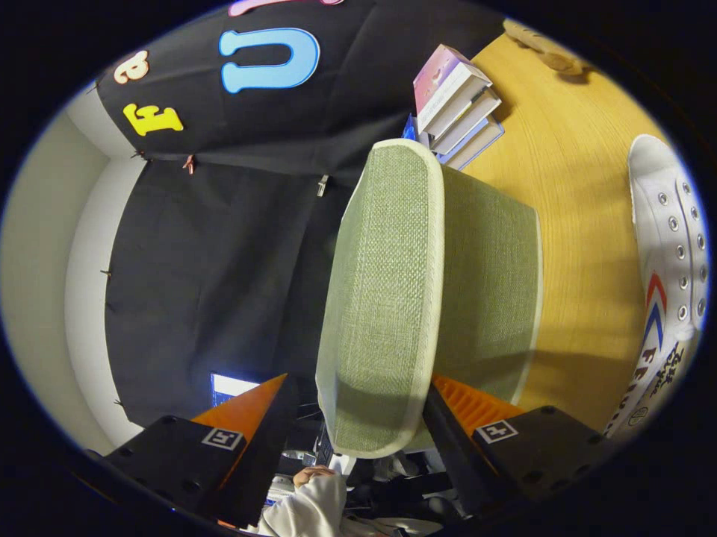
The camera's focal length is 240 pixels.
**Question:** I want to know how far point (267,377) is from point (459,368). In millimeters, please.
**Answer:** Roughly 1024 mm.

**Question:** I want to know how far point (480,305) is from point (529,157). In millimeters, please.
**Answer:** Roughly 231 mm.

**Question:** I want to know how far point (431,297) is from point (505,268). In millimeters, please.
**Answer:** Roughly 121 mm.

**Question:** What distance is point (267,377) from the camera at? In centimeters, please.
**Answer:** Roughly 94 cm.

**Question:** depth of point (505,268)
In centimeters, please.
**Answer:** Roughly 19 cm.

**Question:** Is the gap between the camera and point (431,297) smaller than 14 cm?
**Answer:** Yes.

